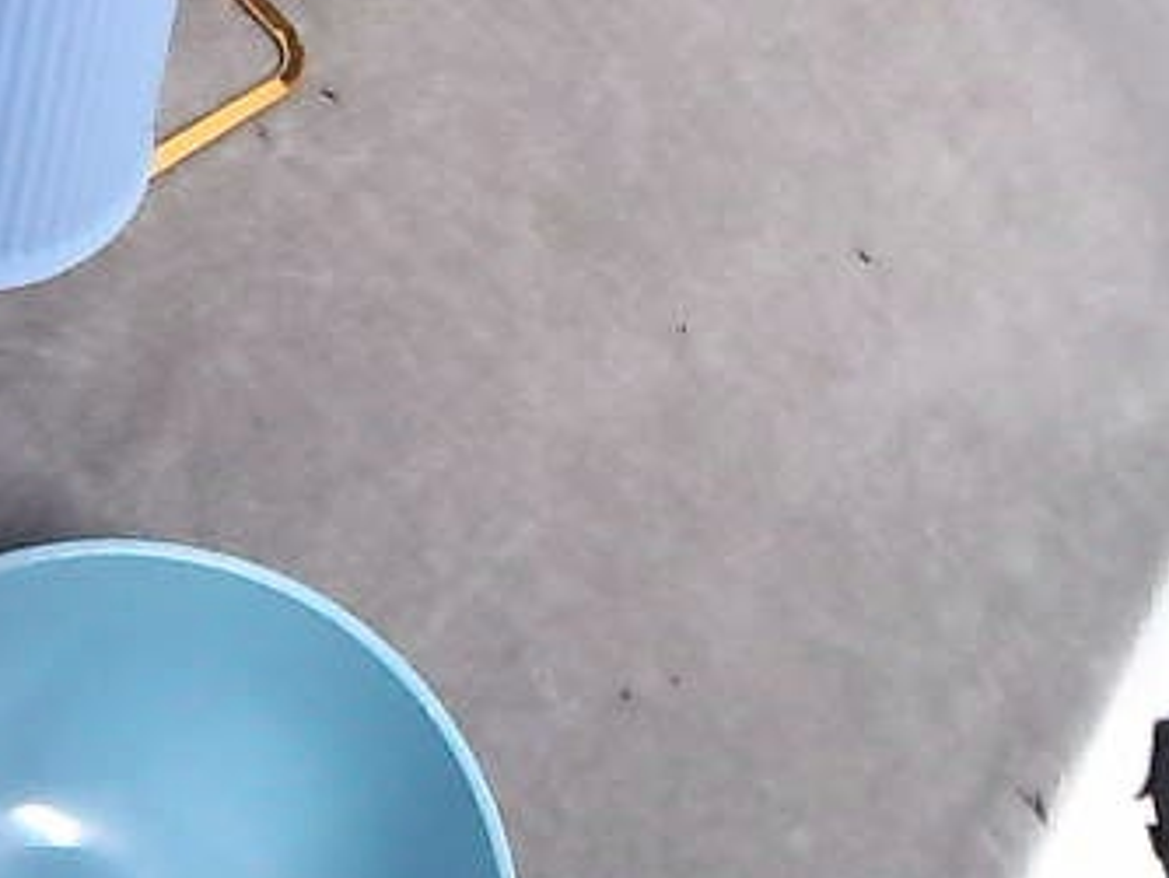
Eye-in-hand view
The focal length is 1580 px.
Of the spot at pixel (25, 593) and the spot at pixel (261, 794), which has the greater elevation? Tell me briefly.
It's the spot at pixel (25, 593).
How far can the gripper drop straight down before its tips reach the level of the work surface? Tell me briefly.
I'd estimate 18.3 centimetres.
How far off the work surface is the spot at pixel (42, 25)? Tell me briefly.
It's 10.3 centimetres up.
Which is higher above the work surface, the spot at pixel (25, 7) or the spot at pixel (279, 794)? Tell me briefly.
The spot at pixel (25, 7) is higher.
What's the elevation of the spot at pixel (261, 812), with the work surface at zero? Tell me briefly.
It's 2.5 centimetres up.
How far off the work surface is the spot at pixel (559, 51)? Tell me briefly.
Its height is 0.0 centimetres.
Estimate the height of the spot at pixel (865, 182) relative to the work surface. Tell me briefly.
Its height is 0.0 centimetres.
